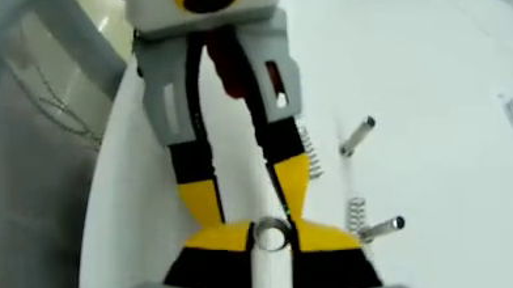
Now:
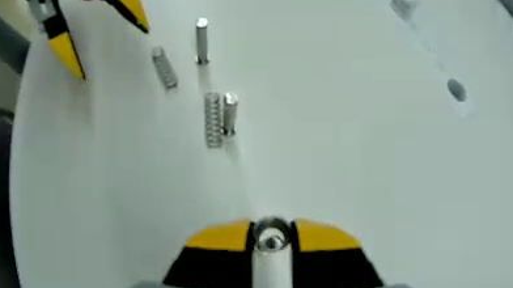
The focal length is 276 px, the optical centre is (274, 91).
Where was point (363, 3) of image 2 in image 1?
[482, 102]
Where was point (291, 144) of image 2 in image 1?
[415, 256]
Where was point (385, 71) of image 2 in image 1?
[495, 183]
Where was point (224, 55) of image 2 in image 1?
[365, 148]
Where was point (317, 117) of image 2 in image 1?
[440, 229]
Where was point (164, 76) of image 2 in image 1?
hidden
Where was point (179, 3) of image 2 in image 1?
[317, 69]
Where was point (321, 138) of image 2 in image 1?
[439, 251]
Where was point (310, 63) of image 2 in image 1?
[440, 170]
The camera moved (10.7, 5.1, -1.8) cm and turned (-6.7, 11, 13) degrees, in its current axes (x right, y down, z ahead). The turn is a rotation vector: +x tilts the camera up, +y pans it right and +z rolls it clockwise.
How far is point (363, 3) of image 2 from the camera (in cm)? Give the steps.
Same point in image 1: (482, 102)
Lens distortion: too large to triangulate
Depth ≈ 42.3 cm
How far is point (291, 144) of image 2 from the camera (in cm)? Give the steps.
Same point in image 1: (415, 256)
Lens distortion: too large to triangulate
Depth ≈ 26.5 cm
